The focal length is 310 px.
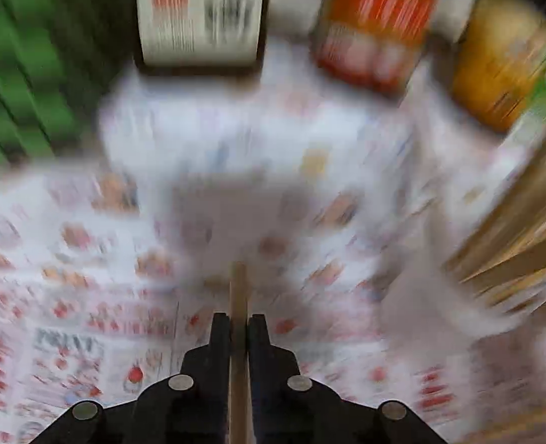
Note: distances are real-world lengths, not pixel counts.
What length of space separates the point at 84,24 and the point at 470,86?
0.224 meters

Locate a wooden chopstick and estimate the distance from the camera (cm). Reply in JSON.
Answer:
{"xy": [237, 390], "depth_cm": 11.5}

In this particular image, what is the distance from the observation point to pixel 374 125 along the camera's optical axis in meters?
0.151

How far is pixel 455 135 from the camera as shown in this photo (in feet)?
0.550

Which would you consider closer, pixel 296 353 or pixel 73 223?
pixel 73 223

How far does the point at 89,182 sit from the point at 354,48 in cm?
15.9

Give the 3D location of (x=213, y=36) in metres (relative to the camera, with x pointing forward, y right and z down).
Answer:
(0.127, -0.026, -0.089)

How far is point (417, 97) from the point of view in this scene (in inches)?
7.76

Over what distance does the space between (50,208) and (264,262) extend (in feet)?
0.482

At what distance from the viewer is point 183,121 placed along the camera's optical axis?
131 mm

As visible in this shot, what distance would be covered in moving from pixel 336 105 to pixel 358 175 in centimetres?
4.1

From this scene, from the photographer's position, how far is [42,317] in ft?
0.599

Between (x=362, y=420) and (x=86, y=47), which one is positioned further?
(x=86, y=47)

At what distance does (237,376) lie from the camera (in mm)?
115

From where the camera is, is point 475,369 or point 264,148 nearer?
point 264,148

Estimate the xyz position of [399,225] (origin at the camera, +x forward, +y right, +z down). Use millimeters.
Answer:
(209, 91, 1)

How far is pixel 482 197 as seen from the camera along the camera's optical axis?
0.194 meters

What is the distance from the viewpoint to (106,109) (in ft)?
0.408
